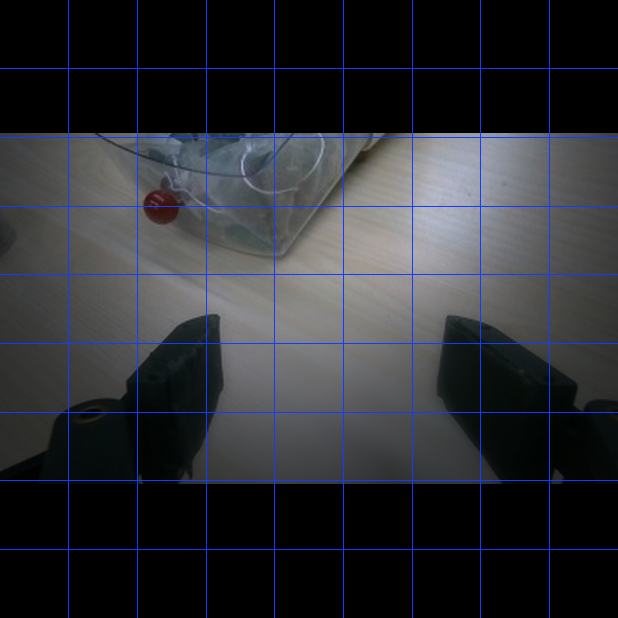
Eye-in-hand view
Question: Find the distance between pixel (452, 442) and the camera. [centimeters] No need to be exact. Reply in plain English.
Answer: Around 14 centimetres.

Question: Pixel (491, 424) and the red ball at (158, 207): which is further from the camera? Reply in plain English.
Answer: Probably the red ball at (158, 207).

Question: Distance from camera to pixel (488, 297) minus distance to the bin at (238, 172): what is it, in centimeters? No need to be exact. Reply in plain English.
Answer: By about 3 centimetres.

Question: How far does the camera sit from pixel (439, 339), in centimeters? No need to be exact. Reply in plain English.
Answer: Somewhere near 17 centimetres.

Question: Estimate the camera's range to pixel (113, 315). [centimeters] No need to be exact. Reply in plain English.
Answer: Its depth is about 18 centimetres.

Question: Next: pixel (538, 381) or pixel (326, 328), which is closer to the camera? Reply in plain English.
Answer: It looks like pixel (538, 381) is nearer.

